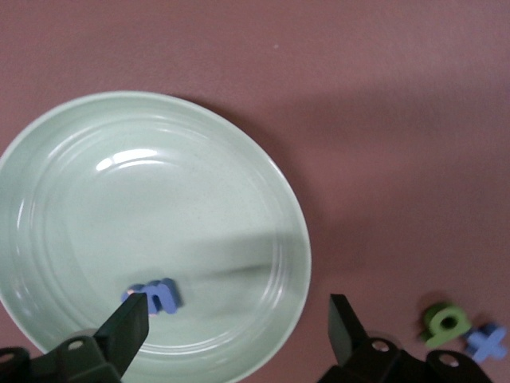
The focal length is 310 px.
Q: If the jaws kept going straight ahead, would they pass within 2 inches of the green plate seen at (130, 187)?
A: no
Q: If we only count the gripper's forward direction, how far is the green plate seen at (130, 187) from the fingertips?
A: roughly 3.8 centimeters
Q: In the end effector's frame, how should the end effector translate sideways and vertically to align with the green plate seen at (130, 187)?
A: left: 7.1 centimeters / up: 6.4 centimeters
